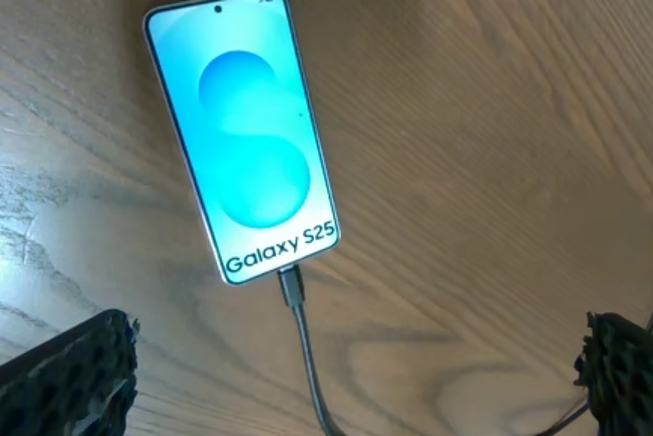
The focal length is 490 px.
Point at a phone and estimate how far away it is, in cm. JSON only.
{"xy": [220, 38], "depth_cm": 23.5}
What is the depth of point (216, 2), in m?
0.231
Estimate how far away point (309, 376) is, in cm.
30.6
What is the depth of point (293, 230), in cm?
27.3
